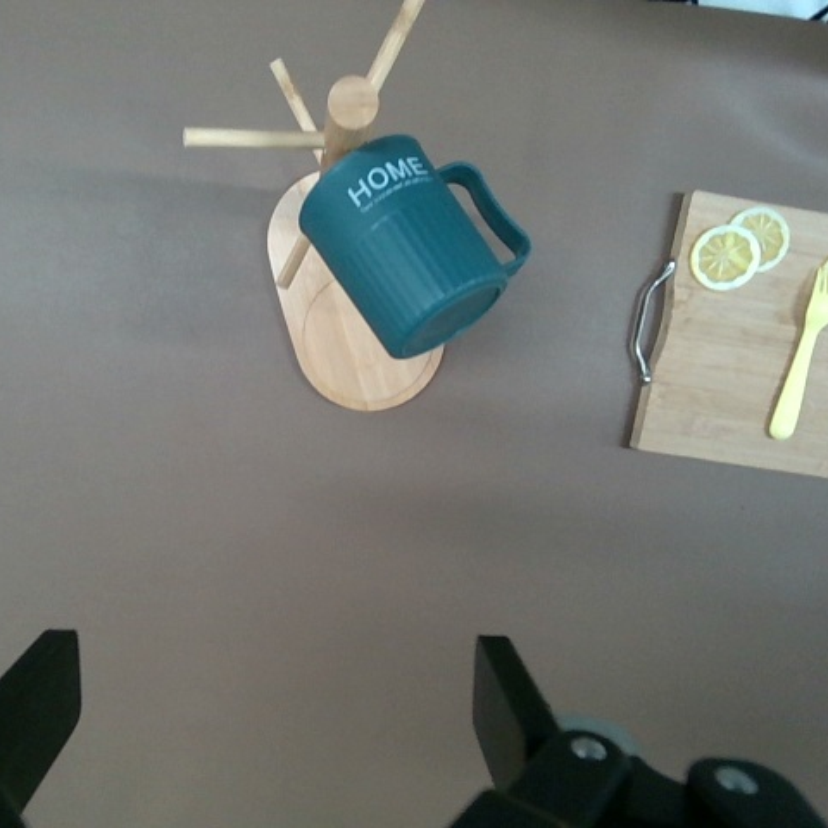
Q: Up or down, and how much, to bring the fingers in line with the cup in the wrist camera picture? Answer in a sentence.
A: From the hand camera's perspective, the cup is offset from the gripper centerline by 0.151 metres up.
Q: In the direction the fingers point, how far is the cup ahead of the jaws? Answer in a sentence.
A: The remaining forward travel before the fingers are even with the cup is 0.191 metres.
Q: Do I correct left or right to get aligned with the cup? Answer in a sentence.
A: Horizontally, the cup is offset from the gripper to the right.
